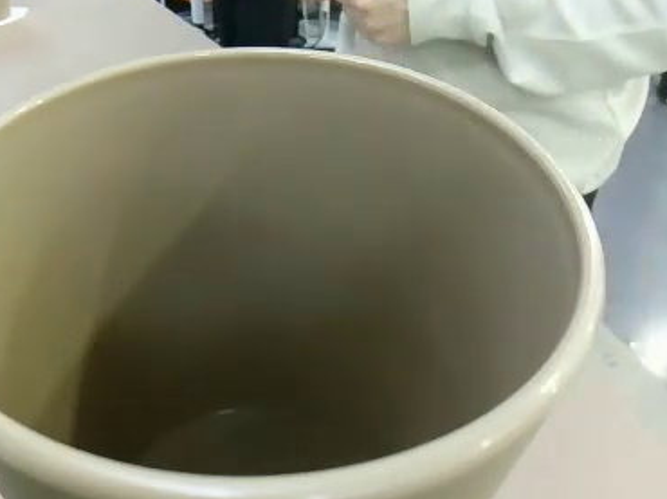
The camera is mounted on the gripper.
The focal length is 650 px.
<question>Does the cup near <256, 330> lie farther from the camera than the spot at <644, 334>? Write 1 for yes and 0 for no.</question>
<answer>0</answer>
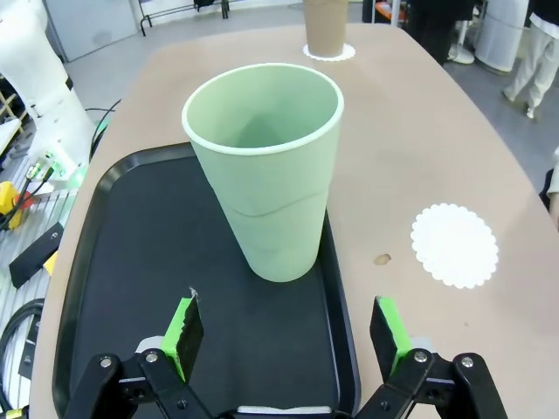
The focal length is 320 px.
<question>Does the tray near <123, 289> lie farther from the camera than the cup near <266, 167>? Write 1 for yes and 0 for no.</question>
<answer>1</answer>
